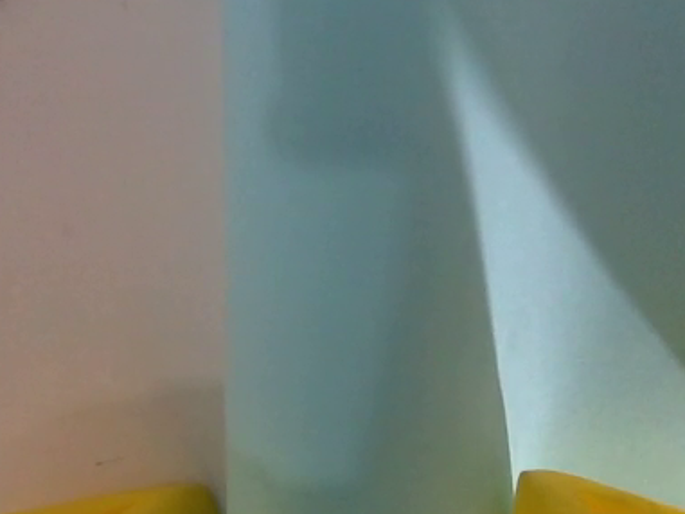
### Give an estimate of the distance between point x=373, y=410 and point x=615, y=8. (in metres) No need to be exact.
My estimate is 0.05 m.

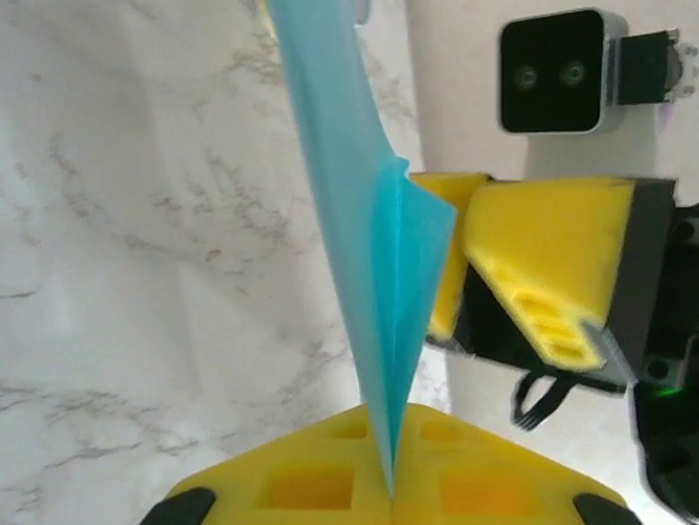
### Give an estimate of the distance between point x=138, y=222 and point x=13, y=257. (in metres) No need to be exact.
My estimate is 0.07 m.

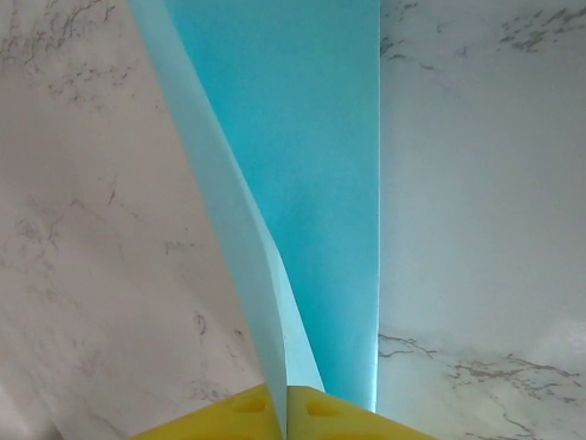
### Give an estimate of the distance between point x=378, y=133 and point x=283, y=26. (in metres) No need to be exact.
My estimate is 0.04 m.

